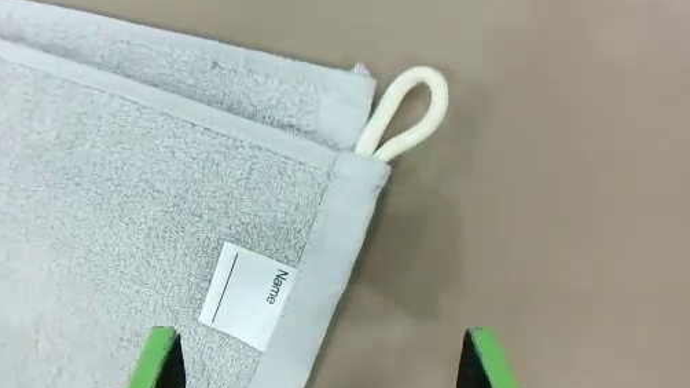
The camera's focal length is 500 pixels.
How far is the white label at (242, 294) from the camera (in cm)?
18.0
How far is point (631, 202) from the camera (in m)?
0.154
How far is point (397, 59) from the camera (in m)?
0.157
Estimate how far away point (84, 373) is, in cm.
18.3
